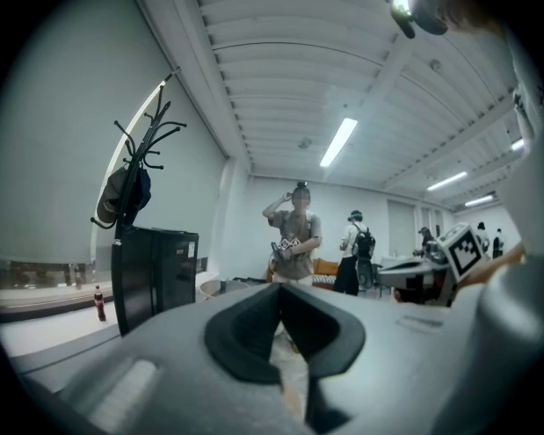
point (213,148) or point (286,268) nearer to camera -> Point (286,268).
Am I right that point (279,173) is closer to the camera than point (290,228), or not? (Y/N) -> N.
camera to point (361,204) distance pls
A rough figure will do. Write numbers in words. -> Three hundred seventeen centimetres.
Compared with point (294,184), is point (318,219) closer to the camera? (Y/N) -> Y.
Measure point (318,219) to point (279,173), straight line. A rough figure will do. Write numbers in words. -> Two hundred forty-three centimetres.
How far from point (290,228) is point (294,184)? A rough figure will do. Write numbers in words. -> Two hundred thirty-three centimetres.
